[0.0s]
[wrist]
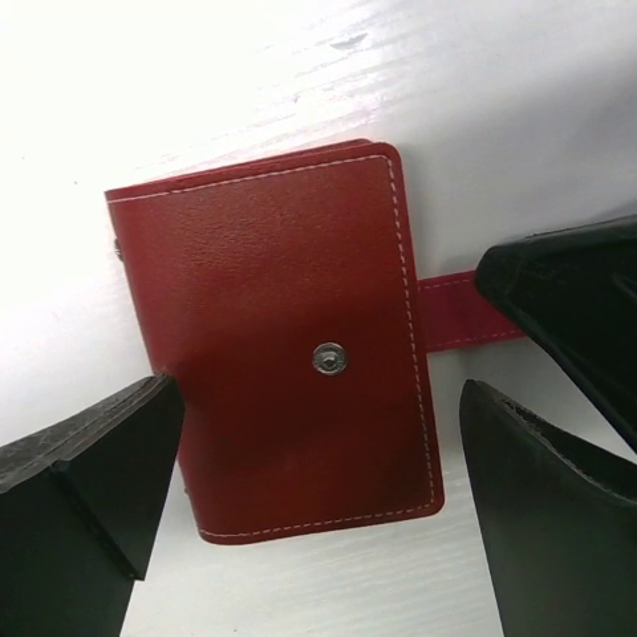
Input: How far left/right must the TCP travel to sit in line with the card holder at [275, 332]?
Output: 0.011 m to the left.
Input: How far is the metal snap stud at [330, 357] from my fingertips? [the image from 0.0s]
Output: 0.009 m.
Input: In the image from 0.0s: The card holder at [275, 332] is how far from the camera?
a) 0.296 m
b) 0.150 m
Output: b)
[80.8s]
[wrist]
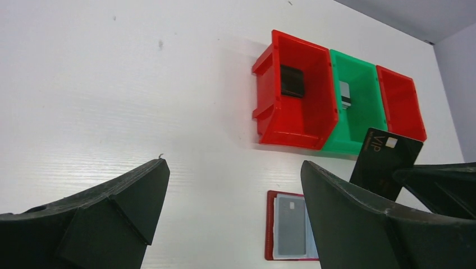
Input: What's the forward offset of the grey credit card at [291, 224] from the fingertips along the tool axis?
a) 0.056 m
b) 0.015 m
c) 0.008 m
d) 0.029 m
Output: a)
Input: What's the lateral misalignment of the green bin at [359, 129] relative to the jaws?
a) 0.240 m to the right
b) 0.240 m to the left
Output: a)
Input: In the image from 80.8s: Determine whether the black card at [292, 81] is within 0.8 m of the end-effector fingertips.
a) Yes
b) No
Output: a)
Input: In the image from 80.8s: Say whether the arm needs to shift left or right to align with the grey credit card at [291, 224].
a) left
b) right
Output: b)
